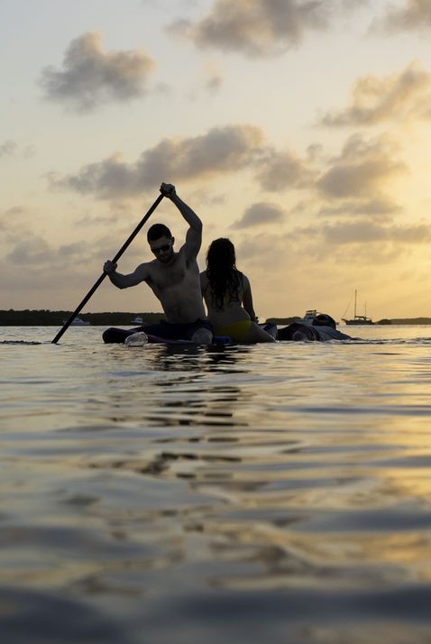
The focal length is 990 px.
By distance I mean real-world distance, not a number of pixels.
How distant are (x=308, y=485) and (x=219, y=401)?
10.8 ft

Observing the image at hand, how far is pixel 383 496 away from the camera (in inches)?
137

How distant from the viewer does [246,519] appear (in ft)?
10.1

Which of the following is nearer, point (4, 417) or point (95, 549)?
point (95, 549)

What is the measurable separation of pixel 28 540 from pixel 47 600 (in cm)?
60

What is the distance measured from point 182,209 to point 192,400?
661cm

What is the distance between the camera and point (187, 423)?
18.4ft

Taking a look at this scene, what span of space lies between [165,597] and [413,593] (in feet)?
1.89

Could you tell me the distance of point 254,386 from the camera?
8.47 meters

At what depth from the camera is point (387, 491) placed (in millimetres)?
3588

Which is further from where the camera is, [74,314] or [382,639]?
[74,314]

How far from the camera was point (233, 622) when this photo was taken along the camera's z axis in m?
2.02

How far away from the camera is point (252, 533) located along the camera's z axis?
9.41 feet

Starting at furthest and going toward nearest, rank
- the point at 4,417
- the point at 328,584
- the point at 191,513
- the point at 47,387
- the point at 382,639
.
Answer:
the point at 47,387
the point at 4,417
the point at 191,513
the point at 328,584
the point at 382,639

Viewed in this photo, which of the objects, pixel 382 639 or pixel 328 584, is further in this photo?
pixel 328 584

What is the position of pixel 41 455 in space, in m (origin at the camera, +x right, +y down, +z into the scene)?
(-0.79, 0.61, 4.46)

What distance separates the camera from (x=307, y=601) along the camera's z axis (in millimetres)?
2178

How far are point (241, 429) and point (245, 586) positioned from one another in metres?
3.14

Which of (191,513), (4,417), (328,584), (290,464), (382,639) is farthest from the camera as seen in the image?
(4,417)

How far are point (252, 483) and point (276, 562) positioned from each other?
1.22 m

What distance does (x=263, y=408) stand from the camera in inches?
264

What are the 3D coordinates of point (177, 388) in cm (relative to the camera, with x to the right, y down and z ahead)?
(-31, 54, 800)

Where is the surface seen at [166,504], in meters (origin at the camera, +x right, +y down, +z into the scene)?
(-0.16, 0.61, 3.27)
